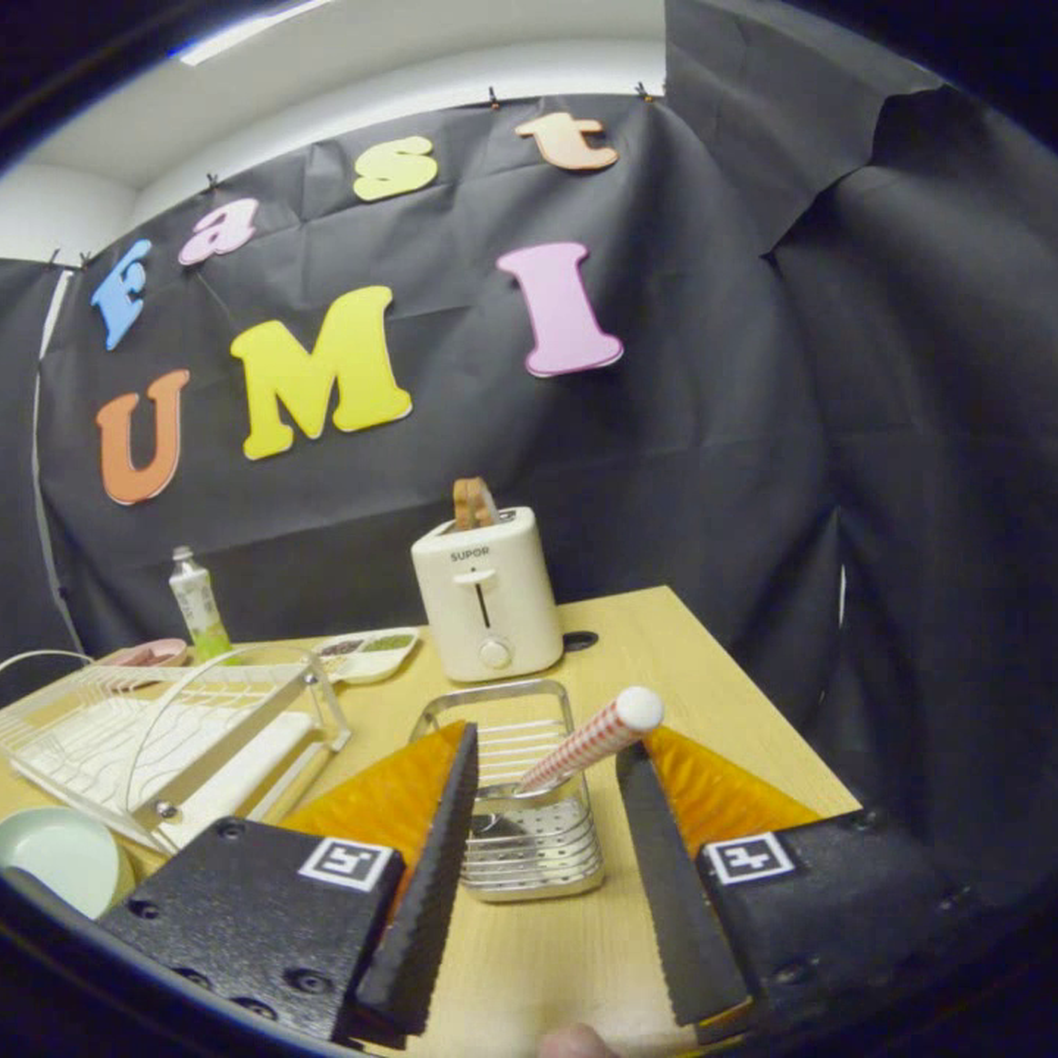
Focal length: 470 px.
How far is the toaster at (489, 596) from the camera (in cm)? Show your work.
Real size ≈ 12.1 cm
Opposite edges: (427, 611), (550, 583)
Size in the image = √((550 - 427)² + (611 - 583)²) = 126 px
Distance from the camera = focal length · real size / size in the image = 470 · 12.1 / 126 = 45.1 cm
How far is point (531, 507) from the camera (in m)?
0.753
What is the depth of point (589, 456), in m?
0.743
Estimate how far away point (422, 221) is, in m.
0.675
